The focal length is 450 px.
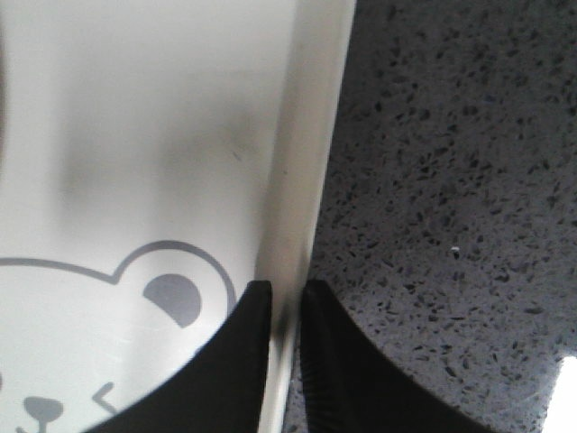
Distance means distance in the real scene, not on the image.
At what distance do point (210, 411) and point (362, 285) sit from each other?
74 mm

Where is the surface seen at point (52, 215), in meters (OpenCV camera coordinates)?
(-0.065, 0.003, 0.125)

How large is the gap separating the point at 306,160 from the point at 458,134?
0.042m

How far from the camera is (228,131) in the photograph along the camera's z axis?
0.394 feet

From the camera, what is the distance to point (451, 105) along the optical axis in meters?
0.121

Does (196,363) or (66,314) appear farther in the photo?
(66,314)

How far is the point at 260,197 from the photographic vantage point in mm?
123

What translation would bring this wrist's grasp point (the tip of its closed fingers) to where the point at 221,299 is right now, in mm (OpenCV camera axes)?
(-19, -2, 9)

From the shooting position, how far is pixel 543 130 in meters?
0.122

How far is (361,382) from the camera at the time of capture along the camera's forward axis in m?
0.075

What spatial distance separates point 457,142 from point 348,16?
0.045 metres

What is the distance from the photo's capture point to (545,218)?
0.414 ft

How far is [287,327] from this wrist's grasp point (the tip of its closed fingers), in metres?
0.009

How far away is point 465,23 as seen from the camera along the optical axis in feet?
0.385

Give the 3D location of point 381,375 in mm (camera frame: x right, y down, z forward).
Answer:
(15, 28, 74)

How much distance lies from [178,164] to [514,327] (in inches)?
4.22

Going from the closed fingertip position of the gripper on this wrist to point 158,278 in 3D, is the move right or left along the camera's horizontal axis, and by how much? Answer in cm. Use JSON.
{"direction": "left", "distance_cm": 3.7}

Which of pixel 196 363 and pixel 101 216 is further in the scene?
pixel 101 216

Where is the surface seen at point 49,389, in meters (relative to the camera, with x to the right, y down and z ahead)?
(-0.071, 0.055, 0.134)

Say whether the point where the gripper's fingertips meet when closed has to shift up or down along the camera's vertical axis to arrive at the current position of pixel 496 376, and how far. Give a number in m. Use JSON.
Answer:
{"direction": "down", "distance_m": 0.022}

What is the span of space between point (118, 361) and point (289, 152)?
79 mm

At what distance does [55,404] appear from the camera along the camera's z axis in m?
0.135

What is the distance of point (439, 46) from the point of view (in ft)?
0.388

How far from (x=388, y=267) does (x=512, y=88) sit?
0.059 meters
